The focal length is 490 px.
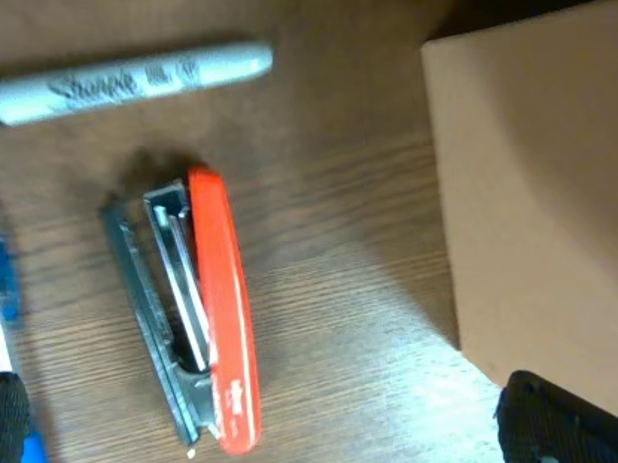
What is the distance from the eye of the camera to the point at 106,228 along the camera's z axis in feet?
0.51

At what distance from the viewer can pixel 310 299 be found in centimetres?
19.4

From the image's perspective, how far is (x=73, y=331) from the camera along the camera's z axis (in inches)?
6.70

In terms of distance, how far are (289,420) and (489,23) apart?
17.7 cm

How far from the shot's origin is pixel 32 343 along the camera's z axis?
0.548 feet

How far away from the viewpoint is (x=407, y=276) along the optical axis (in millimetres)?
203

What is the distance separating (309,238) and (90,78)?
0.310 feet

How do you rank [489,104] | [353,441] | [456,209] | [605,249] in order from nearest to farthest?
[605,249] → [489,104] → [456,209] → [353,441]

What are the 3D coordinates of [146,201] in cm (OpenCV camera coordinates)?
(-5.2, -1.0, 15.1)

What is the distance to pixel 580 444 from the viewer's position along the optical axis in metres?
0.08

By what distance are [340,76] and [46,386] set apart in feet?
0.52

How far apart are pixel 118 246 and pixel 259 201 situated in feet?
0.17

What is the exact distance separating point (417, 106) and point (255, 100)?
62 millimetres

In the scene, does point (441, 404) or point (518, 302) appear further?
point (441, 404)

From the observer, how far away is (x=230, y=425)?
0.570 ft

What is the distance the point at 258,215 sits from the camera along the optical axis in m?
0.18

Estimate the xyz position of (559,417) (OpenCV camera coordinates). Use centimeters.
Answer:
(4.0, 3.0, 8.0)

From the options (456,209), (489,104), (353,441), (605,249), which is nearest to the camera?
(605,249)

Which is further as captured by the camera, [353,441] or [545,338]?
[353,441]

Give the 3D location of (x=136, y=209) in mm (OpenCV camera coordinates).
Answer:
(-60, -8, 164)

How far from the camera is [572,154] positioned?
0.417 ft

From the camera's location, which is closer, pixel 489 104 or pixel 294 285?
pixel 489 104

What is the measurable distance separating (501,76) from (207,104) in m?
0.09
